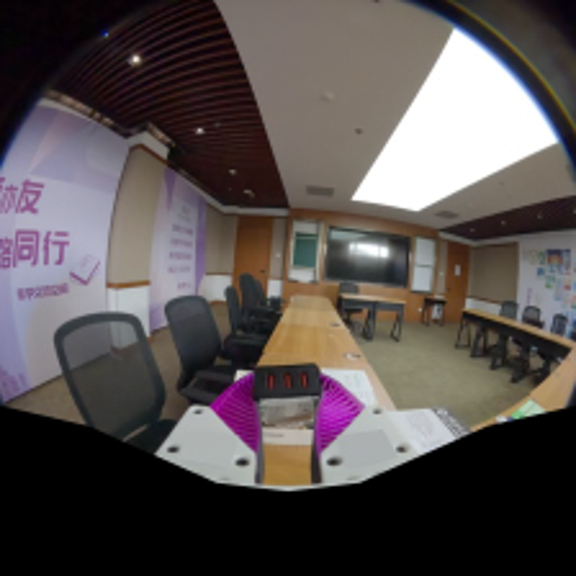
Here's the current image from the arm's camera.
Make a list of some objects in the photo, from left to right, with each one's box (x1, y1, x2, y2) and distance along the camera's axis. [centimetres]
purple banner: [149, 170, 206, 332], 347.0 cm
black mesh office chair: [165, 296, 260, 406], 122.8 cm
black mesh office chair: [224, 285, 273, 345], 211.8 cm
brown wooden door: [234, 216, 273, 293], 576.0 cm
black mesh office chair: [239, 273, 280, 332], 227.3 cm
black mesh office chair: [252, 278, 283, 314], 282.8 cm
green chalkboard: [293, 231, 319, 270], 558.3 cm
white paper sheet: [321, 368, 378, 406], 75.0 cm
large black display screen: [324, 226, 411, 288], 547.8 cm
black mesh office chair: [337, 283, 363, 329], 426.8 cm
black-legged wooden desk: [339, 293, 406, 342], 369.6 cm
white paper sheet: [386, 409, 455, 453], 42.0 cm
black-legged wooden desk: [422, 296, 447, 327], 520.9 cm
brown wooden door: [445, 242, 471, 321], 545.0 cm

